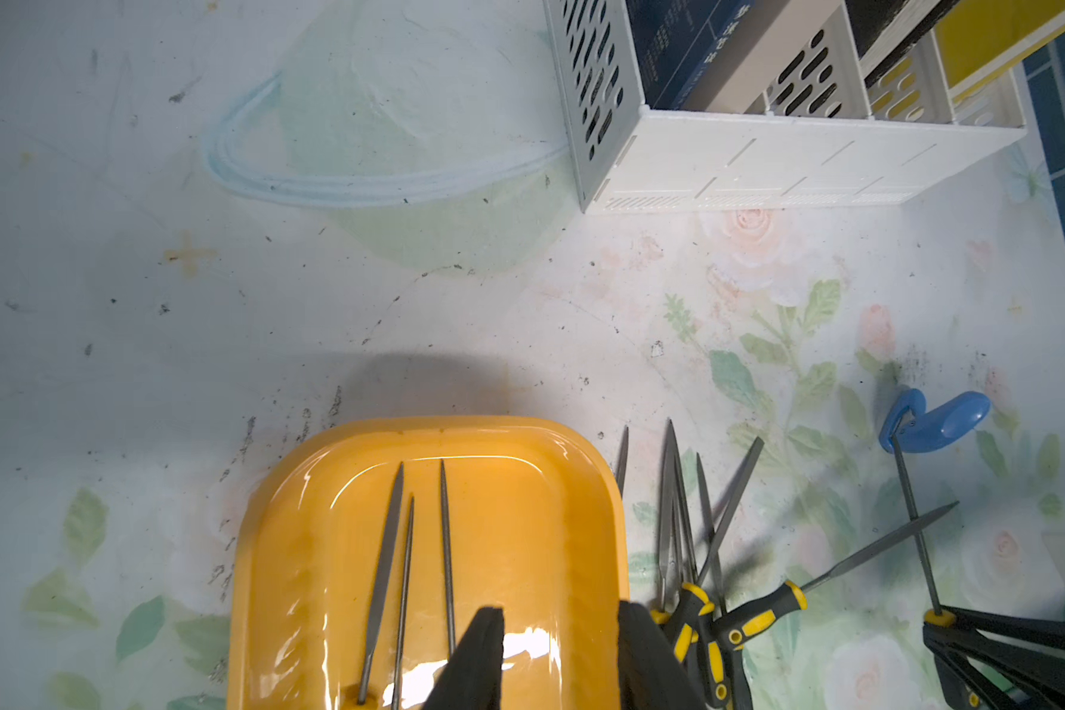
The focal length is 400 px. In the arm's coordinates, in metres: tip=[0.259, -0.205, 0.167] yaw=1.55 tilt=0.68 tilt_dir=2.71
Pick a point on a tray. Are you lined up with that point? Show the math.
Tray: pixel (534, 498)
Spot straight below the gripper: (481, 511)
Error right in the picture ≈ 0.033 m
Error up in the picture ≈ 0.006 m
Picture right, in the arm's axes = (cos(yaw), sin(yaw)) = (cos(1.55), sin(1.55)) = (0.021, 1.000)
Picture up, in the arm's axes = (-sin(yaw), cos(yaw)) = (-1.000, 0.021)
Move = error right × picture right + error up × picture up = 0.033 × (0.021, 1.000) + 0.006 × (-1.000, 0.021) = (-0.005, 0.033) m
New position = tip + move = (0.259, -0.205) + (-0.005, 0.033) = (0.254, -0.172) m
Length of the move = √((-0.005)² + 0.033²) = 0.033 m
Lined up (within 0.02 m)? 0.033 ≥ 0.02, so no
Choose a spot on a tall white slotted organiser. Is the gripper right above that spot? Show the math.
Tall white slotted organiser: pixel (833, 142)
Spot straight below the gripper: (481, 511)
Error right in the picture ≈ 0.212 m
Error up in the picture ≈ 0.218 m
Picture right, in the arm's axes = (cos(yaw), sin(yaw)) = (cos(1.55), sin(1.55)) = (0.021, 1.000)
Picture up, in the arm's axes = (-sin(yaw), cos(yaw)) = (-1.000, 0.021)
Move = error right × picture right + error up × picture up = 0.212 × (0.021, 1.000) + 0.218 × (-1.000, 0.021) = (-0.214, 0.217) m
New position = tip + move = (0.259, -0.205) + (-0.214, 0.217) = (0.045, 0.012) m
Length of the move = √((-0.214)² + 0.217²) = 0.305 m
Lined up (within 0.02 m)? 0.305 ≥ 0.02, so no
